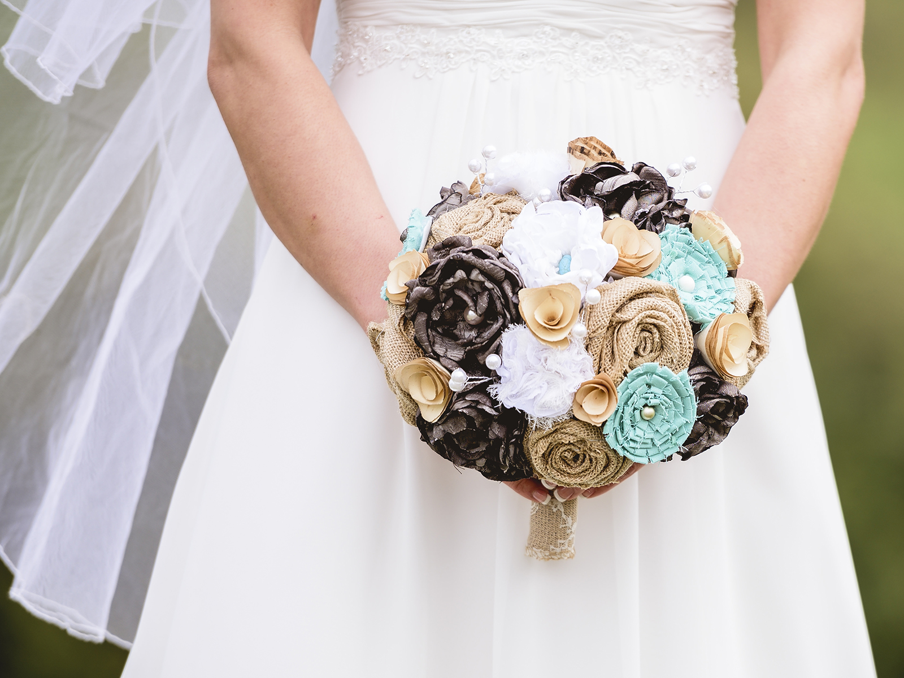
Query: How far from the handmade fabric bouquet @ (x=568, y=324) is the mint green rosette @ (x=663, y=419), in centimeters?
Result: Estimated: 8.6 cm.
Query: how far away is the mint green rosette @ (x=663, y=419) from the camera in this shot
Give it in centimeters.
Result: Estimated at 86.1 cm.
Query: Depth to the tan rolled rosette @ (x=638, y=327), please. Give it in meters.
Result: 0.870 m, roughly.
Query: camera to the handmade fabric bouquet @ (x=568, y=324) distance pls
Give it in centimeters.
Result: The depth is 85.4 cm.
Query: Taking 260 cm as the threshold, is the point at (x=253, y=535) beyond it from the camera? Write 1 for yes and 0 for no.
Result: 0
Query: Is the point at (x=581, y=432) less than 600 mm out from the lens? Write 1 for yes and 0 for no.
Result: 0
